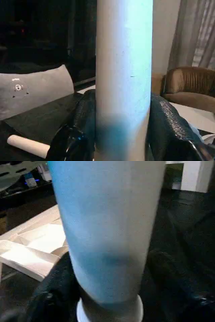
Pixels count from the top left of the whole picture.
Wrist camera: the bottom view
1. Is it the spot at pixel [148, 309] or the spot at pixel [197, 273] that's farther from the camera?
the spot at pixel [197, 273]
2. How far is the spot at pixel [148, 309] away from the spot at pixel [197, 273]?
12.3 centimetres
